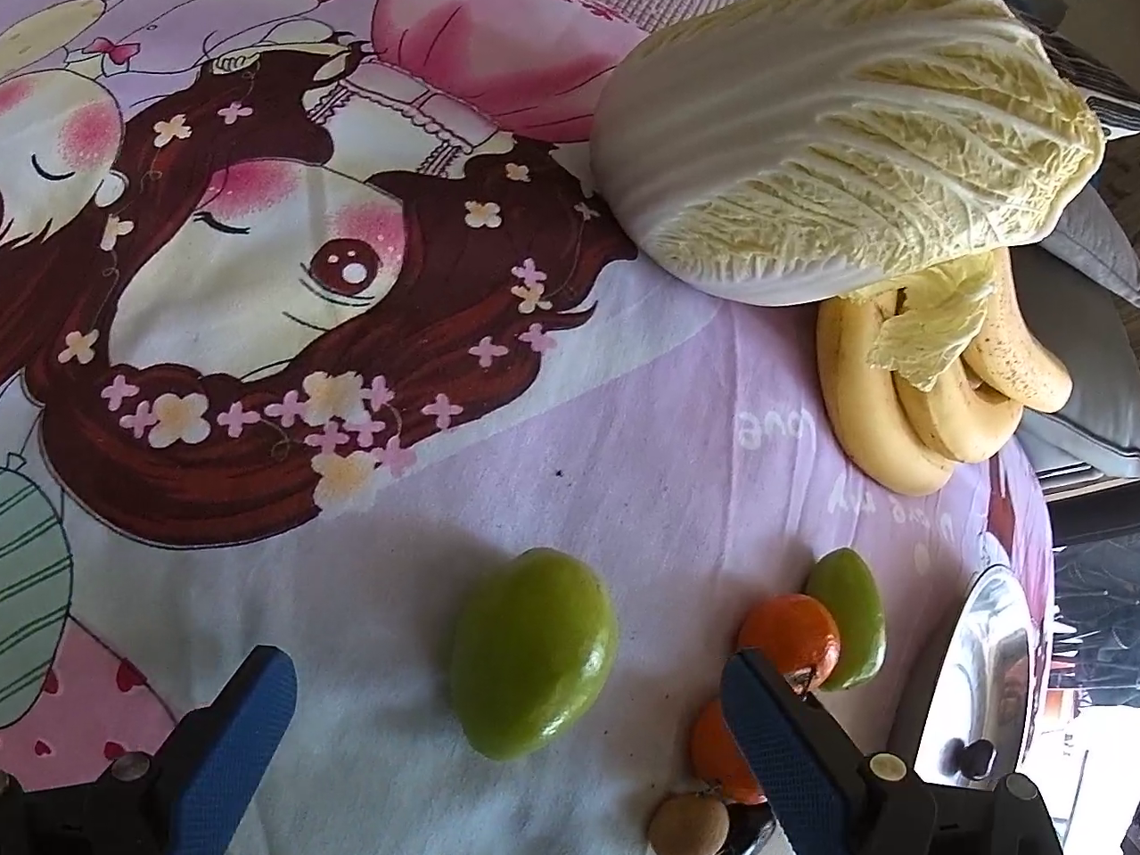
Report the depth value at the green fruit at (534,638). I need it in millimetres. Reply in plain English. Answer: Looks like 120mm.
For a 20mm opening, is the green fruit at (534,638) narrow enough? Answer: no
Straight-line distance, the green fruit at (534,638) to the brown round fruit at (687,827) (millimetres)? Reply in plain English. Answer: Approximately 93mm.
